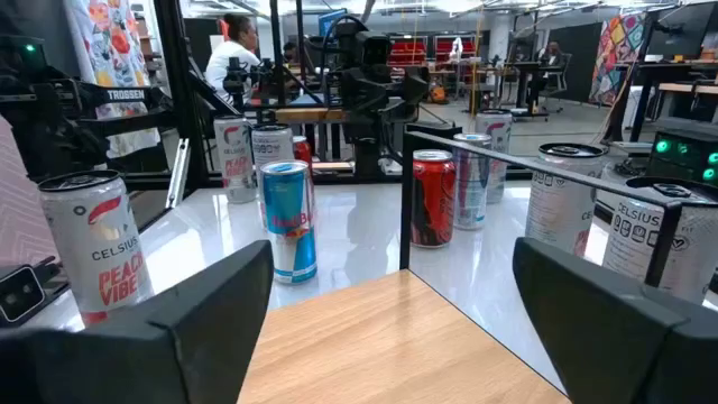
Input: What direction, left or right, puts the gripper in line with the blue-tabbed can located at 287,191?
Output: Left.
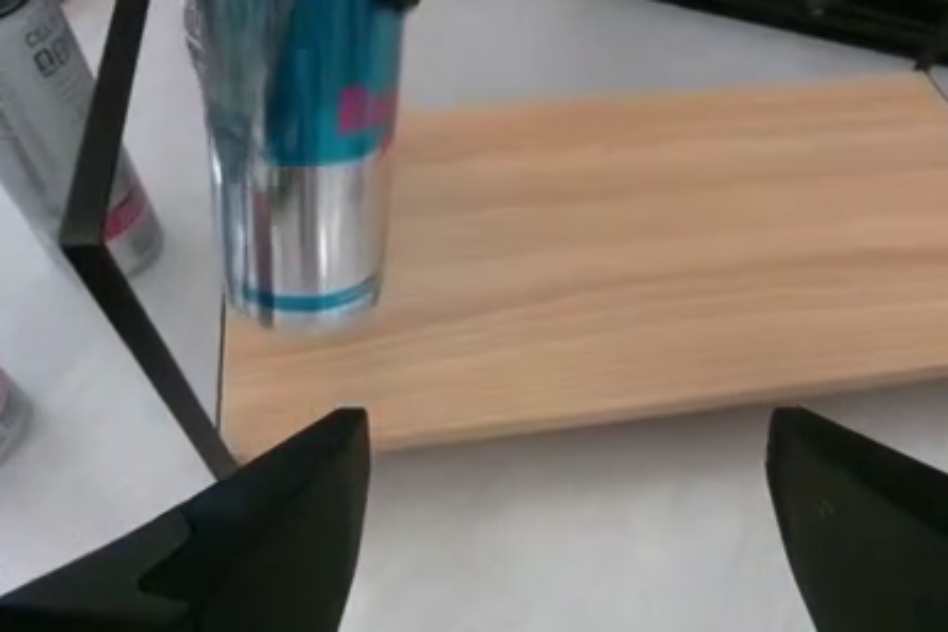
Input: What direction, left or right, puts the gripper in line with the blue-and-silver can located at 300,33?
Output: Left.
